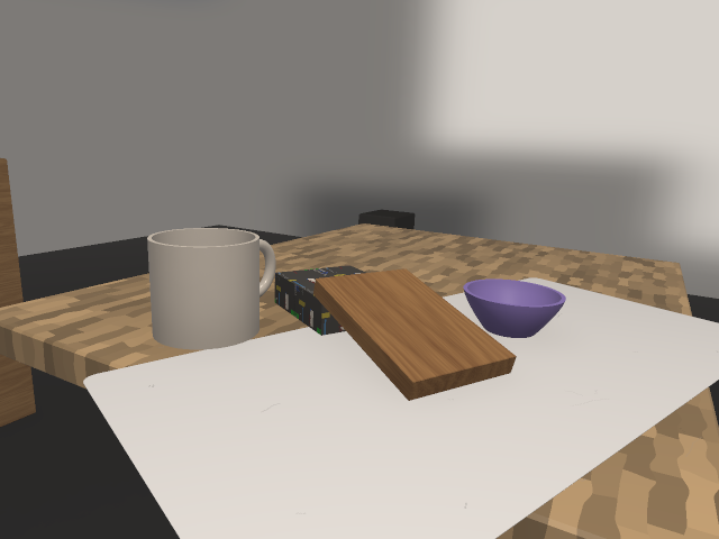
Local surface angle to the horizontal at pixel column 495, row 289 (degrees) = 65
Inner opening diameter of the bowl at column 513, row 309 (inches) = 3
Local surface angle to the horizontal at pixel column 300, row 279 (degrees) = 1
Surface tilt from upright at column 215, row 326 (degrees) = 0
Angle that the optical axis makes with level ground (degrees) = 14
